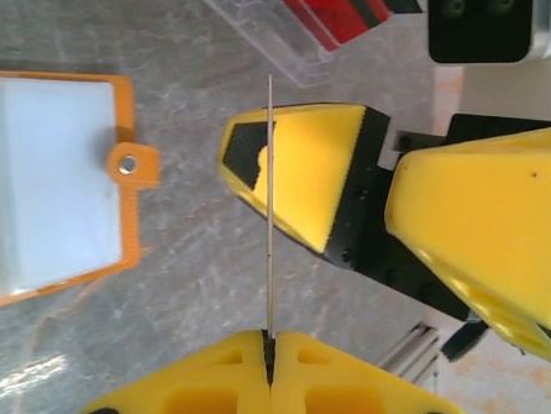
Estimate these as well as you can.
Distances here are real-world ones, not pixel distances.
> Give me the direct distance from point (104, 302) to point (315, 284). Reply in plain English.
The actual distance between point (104, 302) and point (315, 284) is close to 23.4 cm.
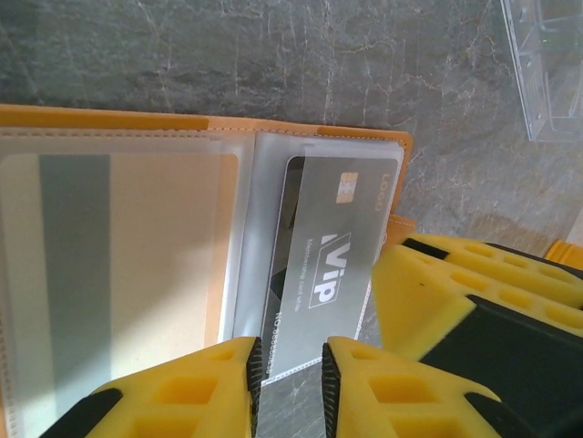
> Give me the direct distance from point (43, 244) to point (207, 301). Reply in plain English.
The actual distance between point (43, 244) and point (207, 301) is close to 4.8 cm.
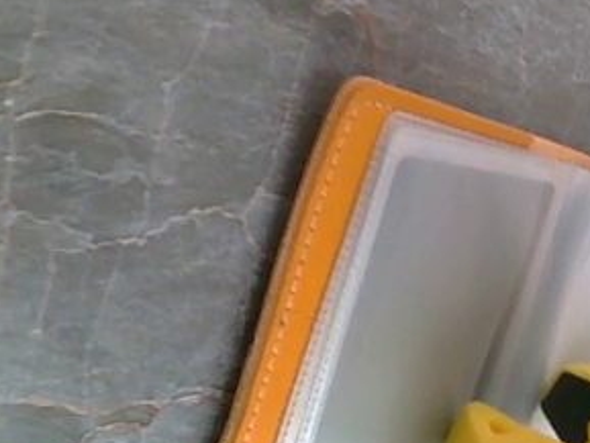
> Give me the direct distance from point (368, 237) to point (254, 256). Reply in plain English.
The actual distance between point (368, 237) and point (254, 256) is close to 2.1 cm.
